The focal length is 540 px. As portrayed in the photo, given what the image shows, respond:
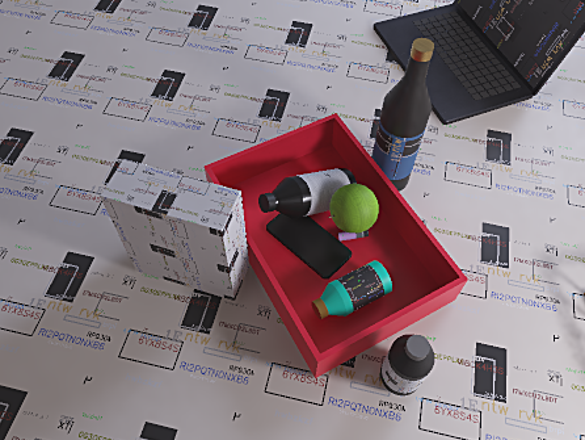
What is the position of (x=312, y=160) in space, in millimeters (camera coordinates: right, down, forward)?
(38, -110, 1014)

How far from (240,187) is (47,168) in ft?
1.165

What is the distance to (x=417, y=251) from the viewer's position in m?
0.898

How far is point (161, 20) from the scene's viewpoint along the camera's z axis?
122.8cm

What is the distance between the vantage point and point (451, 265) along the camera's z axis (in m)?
0.817

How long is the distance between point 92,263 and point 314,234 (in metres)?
0.368

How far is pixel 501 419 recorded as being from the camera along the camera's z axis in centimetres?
77.1

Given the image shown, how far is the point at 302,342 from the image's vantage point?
775mm

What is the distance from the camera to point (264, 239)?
0.921 m

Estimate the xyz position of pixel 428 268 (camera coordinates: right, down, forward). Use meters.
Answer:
(0.223, 0.080, 0.889)

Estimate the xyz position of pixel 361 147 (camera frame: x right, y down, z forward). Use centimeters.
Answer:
(12.0, -12.5, 93.9)

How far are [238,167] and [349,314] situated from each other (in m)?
0.317

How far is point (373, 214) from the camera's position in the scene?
84.0 cm

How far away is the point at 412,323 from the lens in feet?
2.772

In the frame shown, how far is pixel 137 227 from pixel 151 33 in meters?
0.624

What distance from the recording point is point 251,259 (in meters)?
0.872
